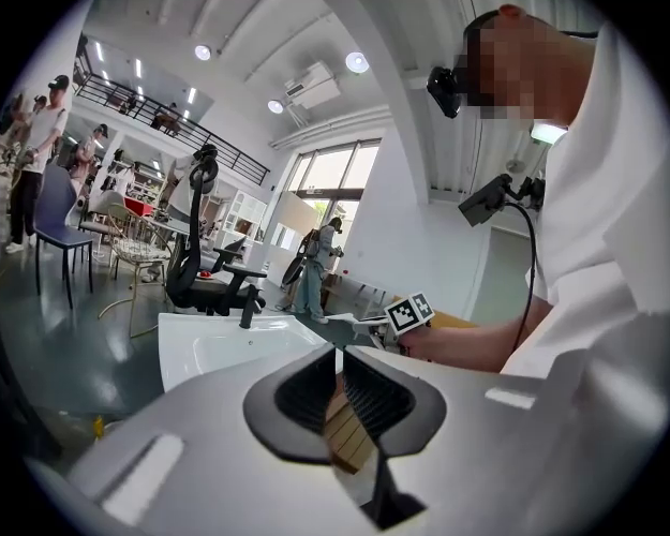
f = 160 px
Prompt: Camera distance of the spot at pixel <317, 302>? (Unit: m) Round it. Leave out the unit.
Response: 2.32

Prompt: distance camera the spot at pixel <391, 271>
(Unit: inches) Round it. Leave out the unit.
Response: 106

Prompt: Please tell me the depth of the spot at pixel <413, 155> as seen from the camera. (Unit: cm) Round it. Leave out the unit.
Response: 164

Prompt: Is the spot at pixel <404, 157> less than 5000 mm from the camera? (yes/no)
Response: Yes.

